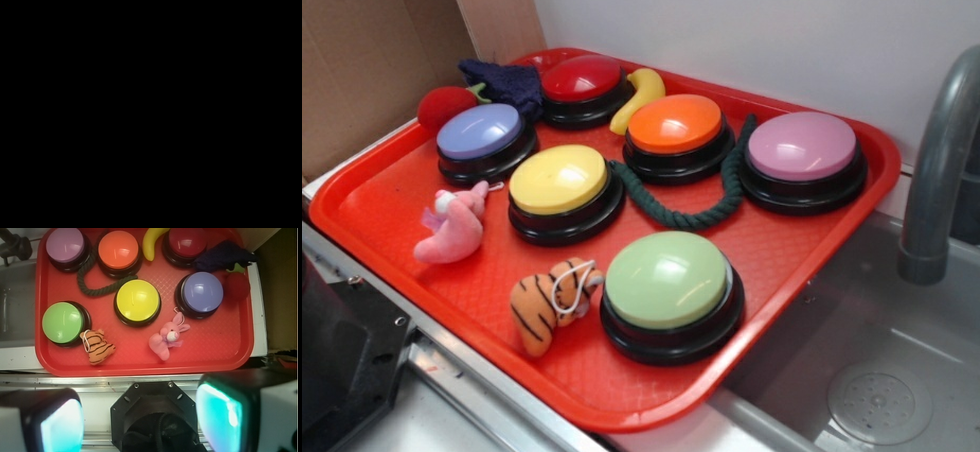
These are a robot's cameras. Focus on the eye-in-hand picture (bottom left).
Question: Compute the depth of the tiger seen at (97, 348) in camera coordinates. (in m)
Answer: 0.25 meters

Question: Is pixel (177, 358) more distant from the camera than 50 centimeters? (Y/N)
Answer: N

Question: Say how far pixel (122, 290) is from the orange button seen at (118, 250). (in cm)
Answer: 7 centimeters

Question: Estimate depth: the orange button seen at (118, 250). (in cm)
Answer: 26 centimeters

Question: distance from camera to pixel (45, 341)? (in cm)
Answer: 28 centimeters

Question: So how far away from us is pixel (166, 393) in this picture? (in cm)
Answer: 27 centimeters

